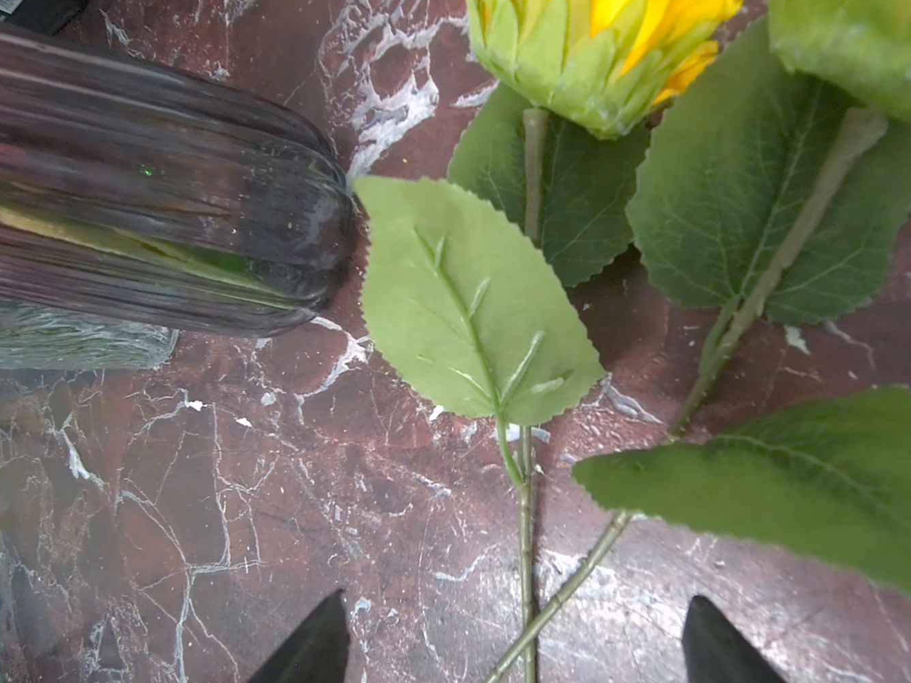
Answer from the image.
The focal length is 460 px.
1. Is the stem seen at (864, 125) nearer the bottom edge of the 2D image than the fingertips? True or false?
False.
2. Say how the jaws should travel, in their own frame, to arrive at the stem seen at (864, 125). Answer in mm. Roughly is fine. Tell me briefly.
It's 83 mm right, 86 mm up and 58 mm forward.
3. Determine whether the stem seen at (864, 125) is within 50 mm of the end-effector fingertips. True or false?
false
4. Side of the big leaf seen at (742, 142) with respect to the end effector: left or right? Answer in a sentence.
Relative to the end effector, the big leaf seen at (742, 142) falls on the right.
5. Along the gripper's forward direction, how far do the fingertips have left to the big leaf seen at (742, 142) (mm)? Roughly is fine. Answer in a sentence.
The approach depth from the fingertips to the big leaf seen at (742, 142) is about 71 mm.
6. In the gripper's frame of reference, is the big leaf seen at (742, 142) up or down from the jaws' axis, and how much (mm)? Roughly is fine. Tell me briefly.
It's 81 mm up.
